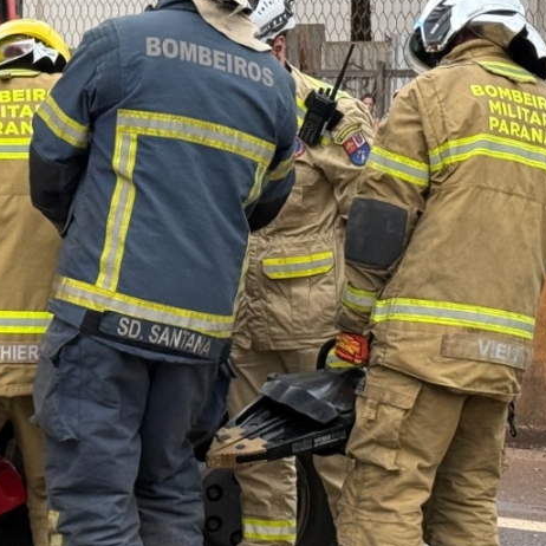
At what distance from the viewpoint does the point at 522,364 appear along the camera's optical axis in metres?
4.48

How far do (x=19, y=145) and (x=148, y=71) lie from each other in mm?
427

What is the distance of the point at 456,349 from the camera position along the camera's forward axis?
435 cm

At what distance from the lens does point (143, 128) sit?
13.5 ft

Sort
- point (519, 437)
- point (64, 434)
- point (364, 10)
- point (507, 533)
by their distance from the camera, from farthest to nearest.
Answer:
point (364, 10) > point (519, 437) > point (507, 533) > point (64, 434)

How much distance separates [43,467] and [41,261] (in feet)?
1.65

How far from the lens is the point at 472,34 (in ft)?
15.1

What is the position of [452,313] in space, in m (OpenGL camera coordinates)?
(0.43, -0.10, -4.38)

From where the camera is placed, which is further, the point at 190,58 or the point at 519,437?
the point at 519,437

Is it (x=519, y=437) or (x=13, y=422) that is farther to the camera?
(x=519, y=437)

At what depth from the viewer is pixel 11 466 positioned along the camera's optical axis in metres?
4.59

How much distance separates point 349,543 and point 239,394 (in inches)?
36.1

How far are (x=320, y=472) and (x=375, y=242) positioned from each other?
1047 mm

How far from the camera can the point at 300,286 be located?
519cm

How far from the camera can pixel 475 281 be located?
173 inches

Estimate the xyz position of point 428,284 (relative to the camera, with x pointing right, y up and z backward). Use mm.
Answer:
(372, -26, -4393)

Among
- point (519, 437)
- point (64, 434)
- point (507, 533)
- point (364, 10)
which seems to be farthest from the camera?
point (364, 10)

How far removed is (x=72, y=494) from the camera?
4159 millimetres

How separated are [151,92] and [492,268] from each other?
37.3 inches

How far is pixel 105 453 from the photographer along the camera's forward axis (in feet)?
13.5

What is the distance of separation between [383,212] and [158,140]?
1.95ft

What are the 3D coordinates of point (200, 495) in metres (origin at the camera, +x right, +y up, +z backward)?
(-0.18, -0.55, -4.49)
